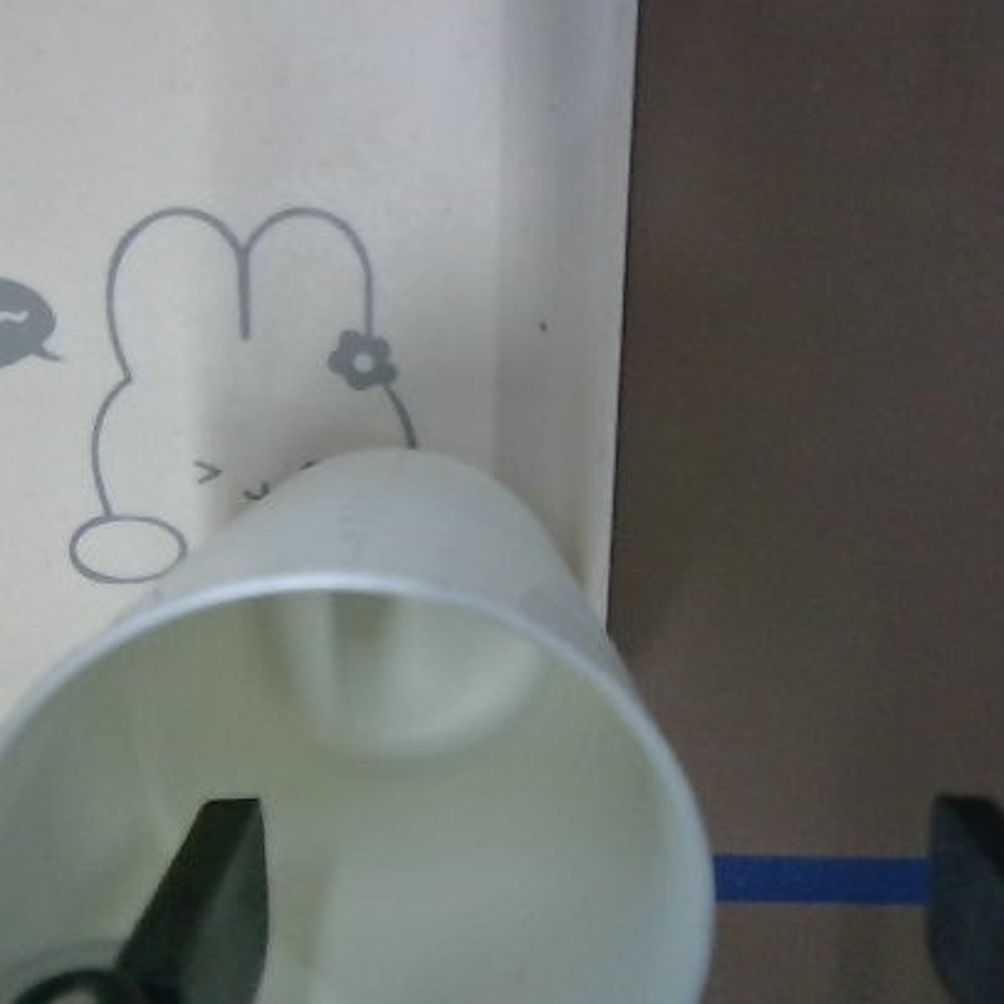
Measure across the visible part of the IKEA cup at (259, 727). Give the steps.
Real size ≈ 6.3 cm
Edge pixels: (6, 727), (656, 727)
Size in the image = 656 - 6 = 650 px
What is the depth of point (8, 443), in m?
0.187
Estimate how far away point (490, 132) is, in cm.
17.6
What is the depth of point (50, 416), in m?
0.186
